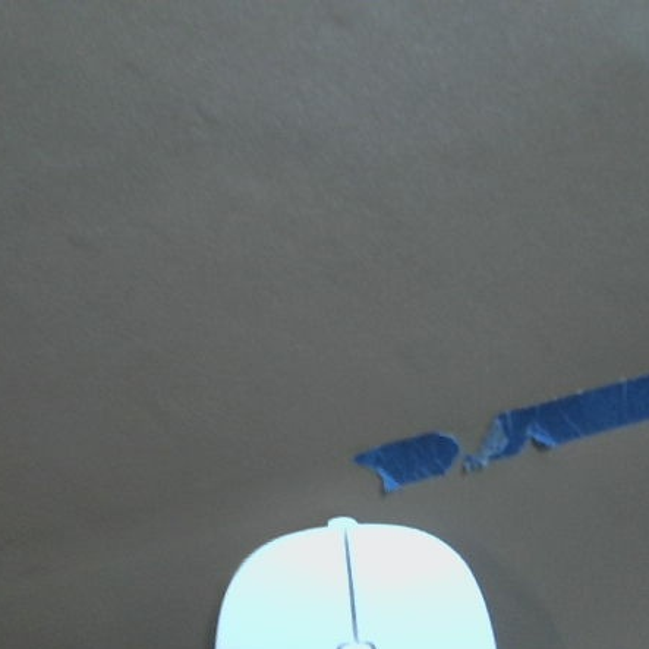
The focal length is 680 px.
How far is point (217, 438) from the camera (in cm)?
14.5
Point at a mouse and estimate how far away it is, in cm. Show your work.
Location: (347, 611)
Edges: (220, 610), (487, 610)
Span in pixels = 487 - 220 = 267 px
Physical span: about 5.3 cm
Depth = focal length * physical span / span in pixels = 680 * 5.3 / 267 = 13.5 cm
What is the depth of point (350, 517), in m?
0.148
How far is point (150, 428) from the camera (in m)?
0.145
